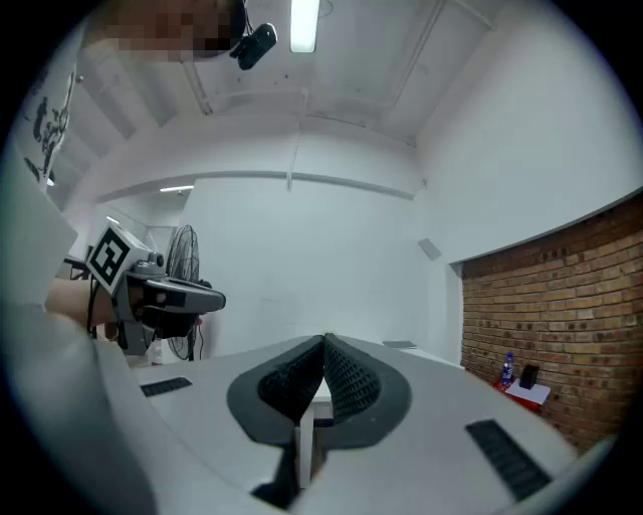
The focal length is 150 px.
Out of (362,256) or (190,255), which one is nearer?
(190,255)

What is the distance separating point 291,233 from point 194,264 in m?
0.765

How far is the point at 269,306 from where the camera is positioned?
110.7 cm

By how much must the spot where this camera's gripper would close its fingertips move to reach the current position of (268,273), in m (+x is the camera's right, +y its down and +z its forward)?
(-0.423, 0.063, 1.061)

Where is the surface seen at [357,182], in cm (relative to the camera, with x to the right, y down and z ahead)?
(34.5, -76.2, 141.1)

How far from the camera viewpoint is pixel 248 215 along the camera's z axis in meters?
1.270

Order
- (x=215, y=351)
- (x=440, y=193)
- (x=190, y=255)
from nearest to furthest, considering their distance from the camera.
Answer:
(x=190, y=255), (x=215, y=351), (x=440, y=193)

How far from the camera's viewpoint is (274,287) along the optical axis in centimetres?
114.7

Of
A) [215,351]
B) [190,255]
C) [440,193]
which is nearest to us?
[190,255]

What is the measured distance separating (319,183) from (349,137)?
825 mm

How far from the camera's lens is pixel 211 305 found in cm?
17.4

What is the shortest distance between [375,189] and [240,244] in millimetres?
1412

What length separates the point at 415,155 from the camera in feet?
5.330

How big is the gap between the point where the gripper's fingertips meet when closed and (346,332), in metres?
1.154

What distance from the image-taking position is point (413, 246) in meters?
1.364

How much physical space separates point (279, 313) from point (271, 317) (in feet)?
0.230

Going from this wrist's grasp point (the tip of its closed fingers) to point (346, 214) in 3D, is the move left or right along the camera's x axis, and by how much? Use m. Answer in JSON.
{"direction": "right", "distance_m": 0.223}

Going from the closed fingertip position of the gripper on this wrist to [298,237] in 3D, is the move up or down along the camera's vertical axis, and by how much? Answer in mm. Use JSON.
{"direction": "up", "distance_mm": 227}

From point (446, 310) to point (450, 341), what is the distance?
30.2cm

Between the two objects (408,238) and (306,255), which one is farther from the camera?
(408,238)

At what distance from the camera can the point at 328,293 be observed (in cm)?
117.7

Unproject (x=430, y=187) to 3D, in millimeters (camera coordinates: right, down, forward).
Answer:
(1196, -788, 1389)

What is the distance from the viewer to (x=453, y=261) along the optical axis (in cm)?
108.9

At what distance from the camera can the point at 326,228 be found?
1309mm

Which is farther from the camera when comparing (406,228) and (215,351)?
(406,228)

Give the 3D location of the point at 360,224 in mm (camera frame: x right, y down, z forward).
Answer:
(344, -310, 1354)

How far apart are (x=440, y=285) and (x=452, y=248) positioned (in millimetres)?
348
